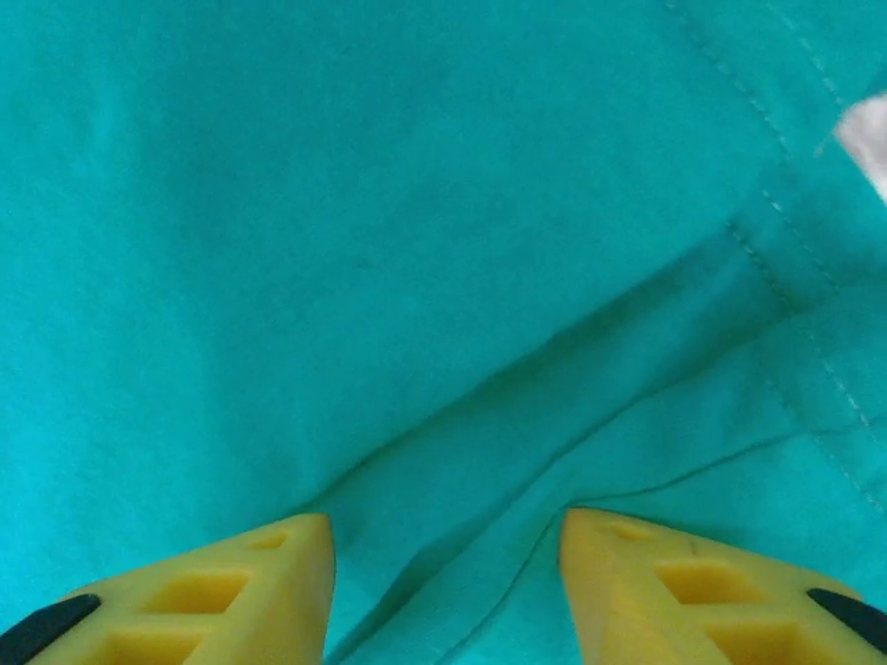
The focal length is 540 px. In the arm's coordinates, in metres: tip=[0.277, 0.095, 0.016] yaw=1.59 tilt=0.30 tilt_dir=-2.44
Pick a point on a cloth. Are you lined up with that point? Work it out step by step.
Cloth: at (435, 273)
Where the gripper would land: (451, 537)
Gap right in the image ≈ -0.002 m
Gap up in the image ≈ 0.046 m
Image right, in the arm's axes = (cos(yaw), sin(yaw)) = (cos(1.59), sin(1.59)) = (-0.019, 1.000)
Image up, in the arm's axes = (-sin(yaw), cos(yaw)) = (-1.000, -0.019)
Move = gap right × image right + gap up × image up = -0.002 × (-0.019, 1.000) + 0.046 × (-1.000, -0.019) = (-0.046, -0.003) m
New position = tip + move = (0.277, 0.095) + (-0.046, -0.003) = (0.231, 0.092) m
Distance to move = √((-0.046)² + (-0.003)²) = 0.046 m
Lined up (within 0.02 m)? 0.046 ≥ 0.02, so no
